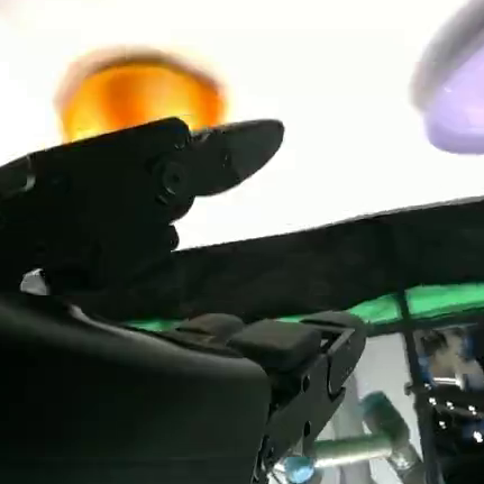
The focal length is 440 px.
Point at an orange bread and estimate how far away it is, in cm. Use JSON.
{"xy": [139, 93], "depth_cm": 24.9}
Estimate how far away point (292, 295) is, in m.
0.866
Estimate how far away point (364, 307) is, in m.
0.887
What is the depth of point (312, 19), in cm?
22.9
